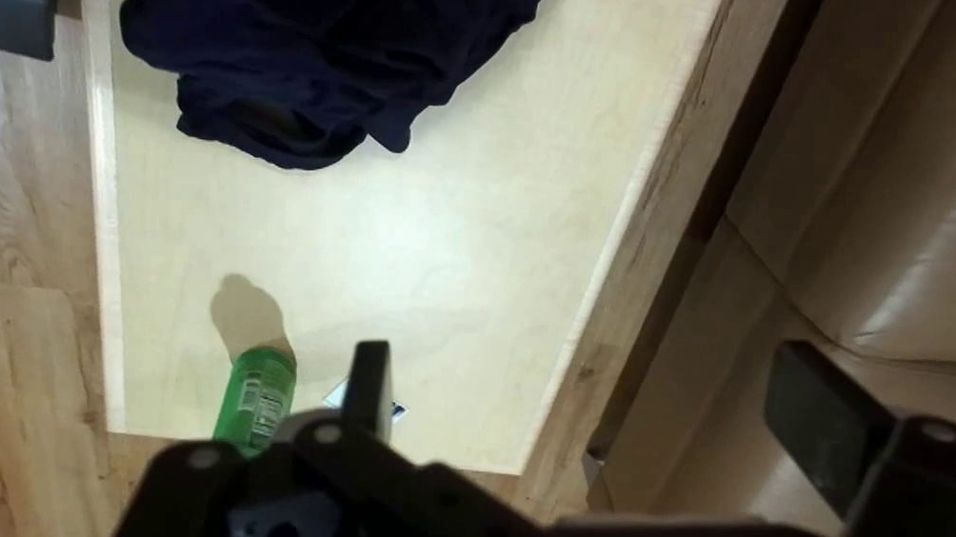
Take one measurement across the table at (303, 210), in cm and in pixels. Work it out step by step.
Actual size: about 48.4 cm
Edges: (114, 208), (627, 215)
Apparent size = sqrt((627 - 114)^2 + (215 - 208)^2) = 513 px
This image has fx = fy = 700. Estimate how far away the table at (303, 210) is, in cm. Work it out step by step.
Distance from the camera = focal length * actual size / apparent size = 700 * 48.4 / 513 = 66.0 cm
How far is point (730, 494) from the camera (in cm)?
100.5
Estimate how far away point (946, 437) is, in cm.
11.3
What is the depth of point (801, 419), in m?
0.145
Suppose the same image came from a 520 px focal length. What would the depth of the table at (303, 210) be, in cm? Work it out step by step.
Distance from the camera = focal length * actual size / apparent size = 520 * 48.4 / 513 = 49.1 cm
